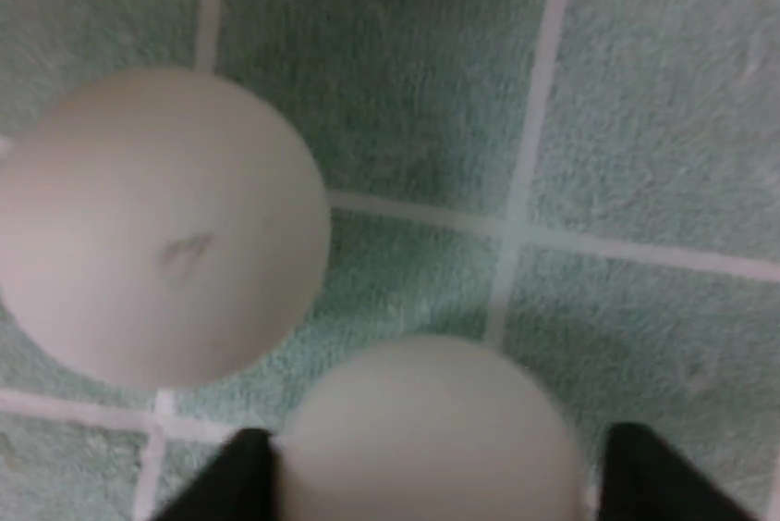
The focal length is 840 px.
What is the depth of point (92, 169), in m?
0.090
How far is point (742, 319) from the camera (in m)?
0.127
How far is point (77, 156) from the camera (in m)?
0.091
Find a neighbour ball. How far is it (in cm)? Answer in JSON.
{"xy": [156, 224], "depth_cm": 8.8}
